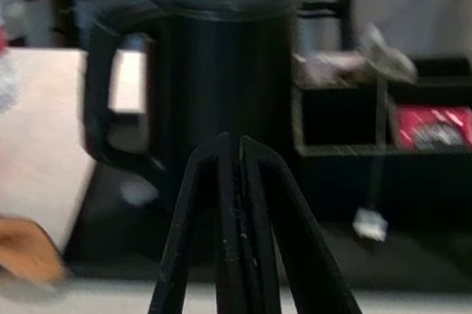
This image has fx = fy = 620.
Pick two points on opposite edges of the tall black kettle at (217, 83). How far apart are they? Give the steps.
Physical size ≈ 16.1 cm
Opposite edges: (84, 78), (289, 87)
Size in the image = √((289 - 84)² + (87 - 78)²) = 205 px
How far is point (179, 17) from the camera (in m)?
0.440
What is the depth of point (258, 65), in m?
0.465
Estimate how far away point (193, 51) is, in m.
0.451
